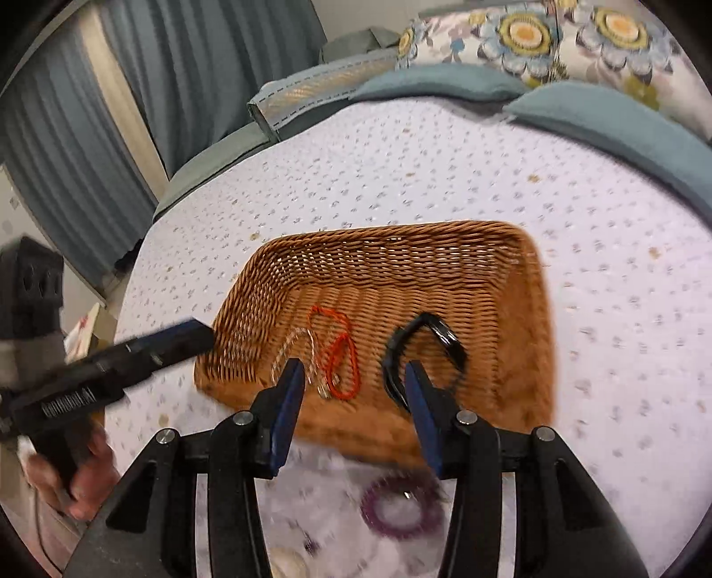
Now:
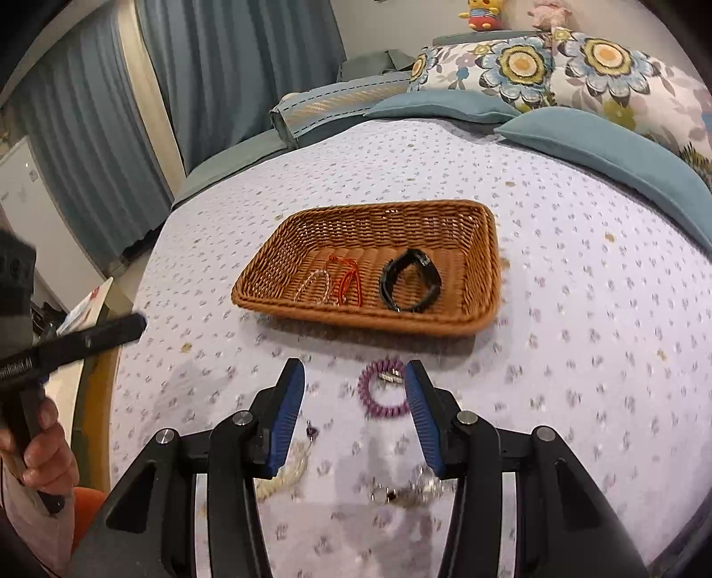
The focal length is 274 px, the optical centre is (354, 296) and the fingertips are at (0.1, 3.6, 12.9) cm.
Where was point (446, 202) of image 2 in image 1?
[469, 226]
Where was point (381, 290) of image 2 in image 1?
[384, 372]
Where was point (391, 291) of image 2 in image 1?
[398, 375]
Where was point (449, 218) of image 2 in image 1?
[473, 249]
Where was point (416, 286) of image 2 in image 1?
[432, 358]
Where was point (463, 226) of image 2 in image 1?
[494, 260]
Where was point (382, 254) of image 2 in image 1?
[382, 297]
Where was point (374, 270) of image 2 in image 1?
[374, 327]
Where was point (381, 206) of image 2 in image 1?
[378, 232]
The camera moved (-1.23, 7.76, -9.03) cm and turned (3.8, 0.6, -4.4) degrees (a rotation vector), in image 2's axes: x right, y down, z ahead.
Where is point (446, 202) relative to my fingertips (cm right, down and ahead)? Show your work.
In image 1: (469, 226)
Lens distortion: too large to triangulate
Depth by eye ~ 31.2 cm
Right of the camera ~ 11.4 cm
Down from the camera ~ -11.7 cm
Offset = (right, down, depth) - fingertips = (11.4, -11.7, 31.2) - (0.1, 3.6, 12.9) = (11.3, -15.3, 18.3) cm
If I closed now, would that point be between the fingertips? no
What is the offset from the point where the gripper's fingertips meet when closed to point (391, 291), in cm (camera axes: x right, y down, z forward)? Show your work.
In image 1: (398, 375)
Lens distortion: small
With the camera's turn undone = (398, 375) rotated by (-3.8, -0.6, 4.4) degrees = (389, 398)
Disparity in y = 398 - 291 = 107 px
Pixels from centre = 398 - 296 = 102 px
Depth = (focal length * move down - pixels from centre * move ahead) / disparity = (274 * 7.76 - 102 * (-9.03)) / 107 = (2126.24 - (-921.06)) / 107 = 3047.3 / 107 = 28.5 cm
Right of the camera = (x - centre x) * depth / focal length = (391 - 354) * 28.5 / 274 = 3.8 cm
Down from the camera = (y - centre y) * depth / focal length = (291 - 296) * 28.5 / 274 = -0.5 cm
Offset = (right, down, depth) - fingertips = (3.8, -0.5, 28.5) - (0.1, 3.6, 12.9) = (3.7, -4.1, 15.6) cm
If I closed now, would that point be between the fingertips? no
